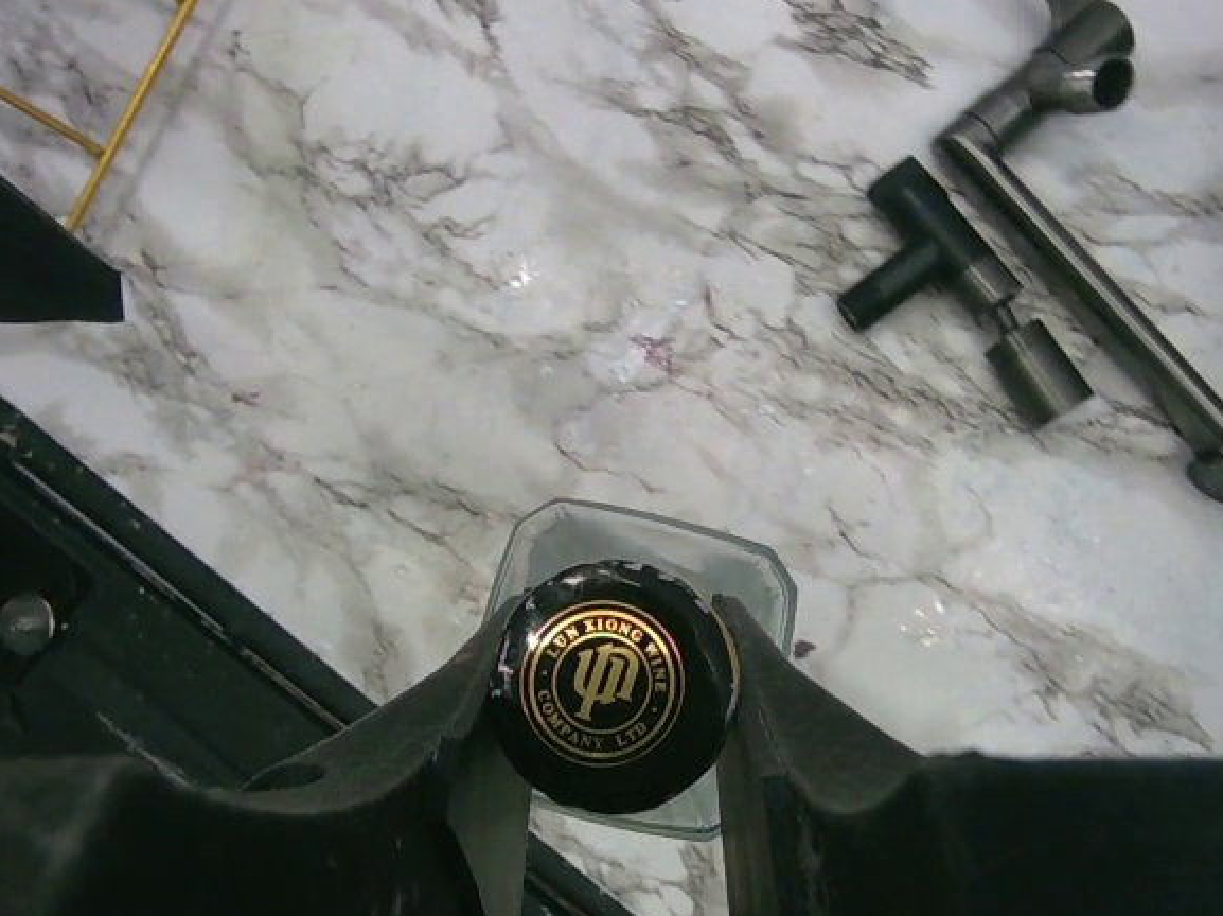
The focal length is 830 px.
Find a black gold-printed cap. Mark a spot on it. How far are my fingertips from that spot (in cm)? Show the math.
Where the fingertips would meet: pixel (633, 618), depth ~ 14.9 cm
Black gold-printed cap: pixel (613, 692), depth ~ 11.1 cm
Forward = object depth - fingertip depth = 11.1 - 14.9 = -3.8 cm
Right of the fingertips ~ -0.1 cm
Down from the fingertips ~ 0.5 cm
Total distance = sqrt(forward**2 + right**2 + down**2) = sqrt((-3.8)**2 + (-0.1)**2 + 0.5**2) = 3.8 cm
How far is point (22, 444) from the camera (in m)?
0.42
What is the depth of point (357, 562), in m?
0.39
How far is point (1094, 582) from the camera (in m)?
0.35
